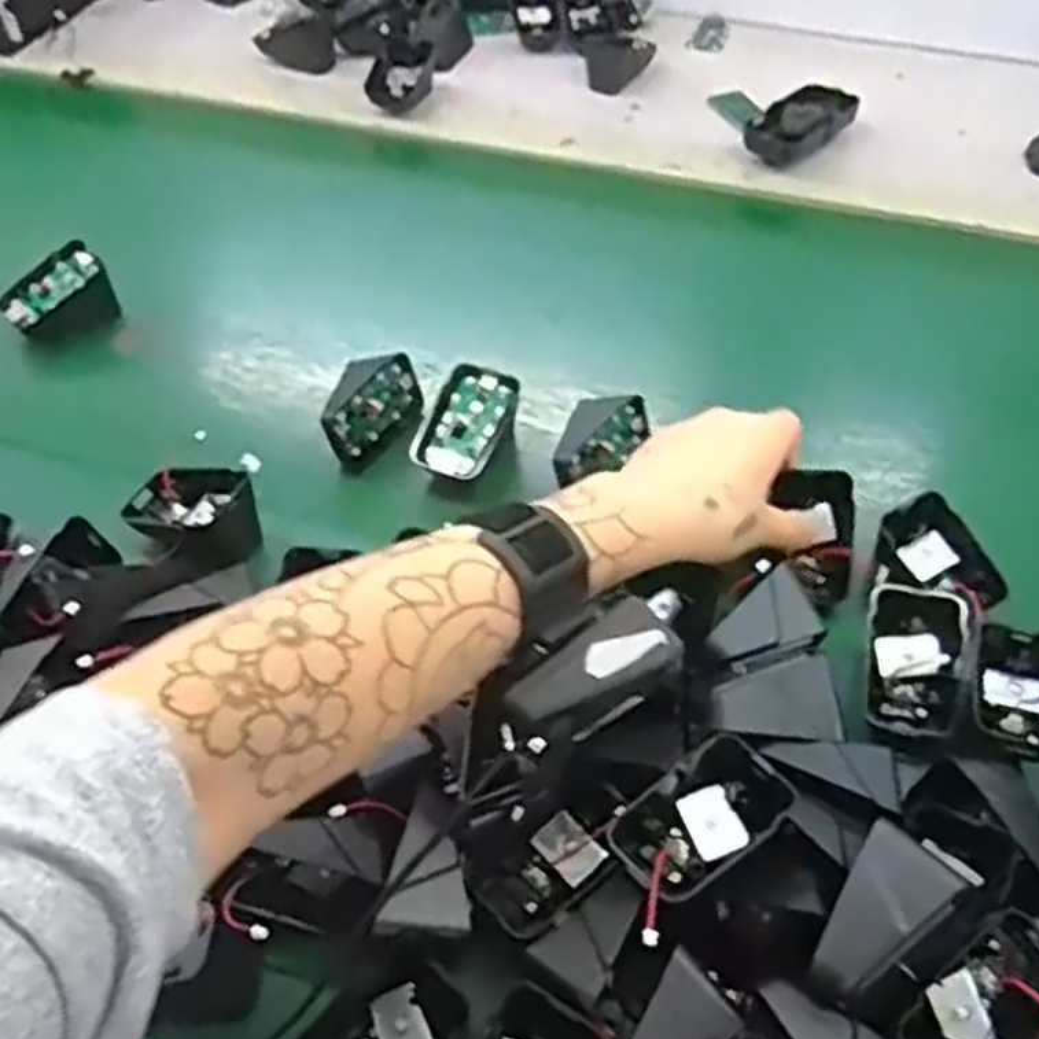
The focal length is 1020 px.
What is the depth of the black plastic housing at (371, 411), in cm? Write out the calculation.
Endpoints: (326, 438), (411, 362)
Actual size ≈ 6.7 cm
Size in pixels = √((411 - 326)² + (438 - 362)²) = 114 px
Distance = focal length × actual size / size in pixels = 1020 × 6.7 / 114 = 59.9 cm
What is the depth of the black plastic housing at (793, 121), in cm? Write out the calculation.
Endpoints: (753, 153), (852, 94)
Actual size ≈ 9.2 cm
Size in pixels = √((852 - 753)² + (153 - 94)²) = 115 px
Distance = focal length × actual size / size in pixels = 1020 × 9.2 / 115 = 81.6 cm
